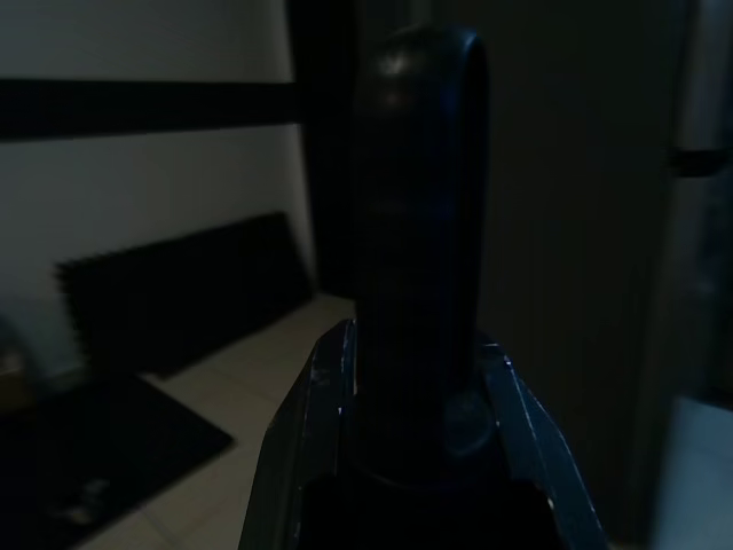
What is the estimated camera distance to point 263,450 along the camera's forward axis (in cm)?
6.7

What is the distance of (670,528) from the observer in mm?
943

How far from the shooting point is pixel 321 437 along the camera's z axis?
6.6 cm

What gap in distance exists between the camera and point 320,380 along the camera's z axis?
0.246ft

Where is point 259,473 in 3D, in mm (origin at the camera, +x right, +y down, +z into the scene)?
(-16, 28, 64)

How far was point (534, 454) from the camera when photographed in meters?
0.063

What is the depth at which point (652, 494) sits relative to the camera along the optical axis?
0.907 metres

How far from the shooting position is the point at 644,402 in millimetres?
887

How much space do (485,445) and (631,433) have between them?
102.7cm

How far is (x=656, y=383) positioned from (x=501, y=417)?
981 millimetres

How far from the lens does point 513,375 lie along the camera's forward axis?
0.077 m

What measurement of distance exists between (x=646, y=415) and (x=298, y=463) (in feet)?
3.356

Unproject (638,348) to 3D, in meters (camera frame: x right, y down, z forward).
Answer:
(0.517, 0.142, 0.878)

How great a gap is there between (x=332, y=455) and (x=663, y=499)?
4.088ft

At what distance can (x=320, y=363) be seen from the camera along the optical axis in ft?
0.258

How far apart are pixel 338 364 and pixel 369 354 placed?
18mm

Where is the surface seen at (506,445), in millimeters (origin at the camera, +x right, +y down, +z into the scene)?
(19, 24, 63)
